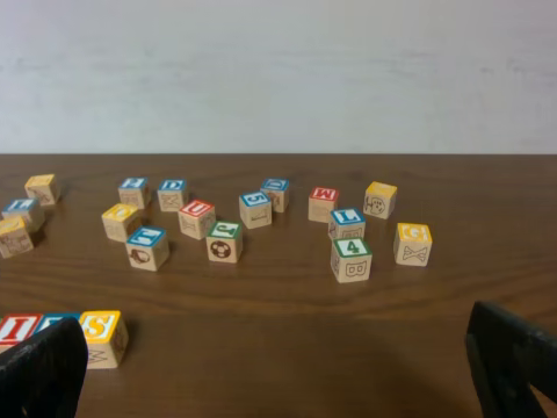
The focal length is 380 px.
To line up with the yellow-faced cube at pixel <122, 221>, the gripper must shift left.
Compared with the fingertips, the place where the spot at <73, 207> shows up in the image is higher.
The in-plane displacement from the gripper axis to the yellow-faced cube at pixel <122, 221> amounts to 15.6 cm to the left and 10.9 cm down.
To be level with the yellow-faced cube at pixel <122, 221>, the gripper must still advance 28.7 cm.
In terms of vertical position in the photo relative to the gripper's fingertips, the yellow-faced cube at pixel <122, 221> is further up.
